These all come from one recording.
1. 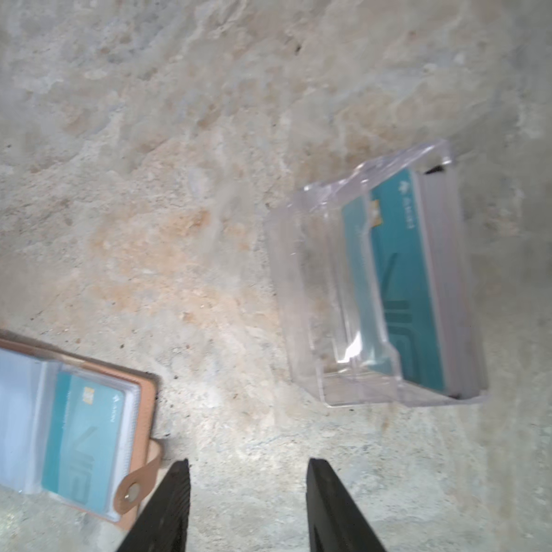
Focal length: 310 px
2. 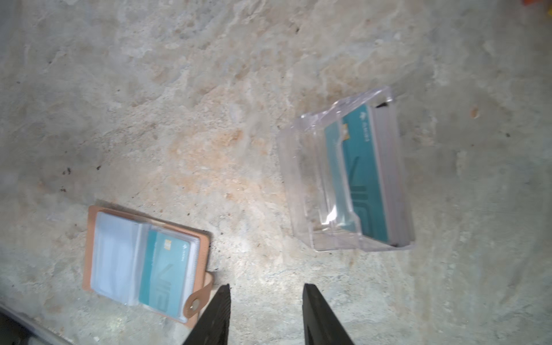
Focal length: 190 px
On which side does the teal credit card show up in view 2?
Left.
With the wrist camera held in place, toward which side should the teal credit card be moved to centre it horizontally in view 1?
Right.
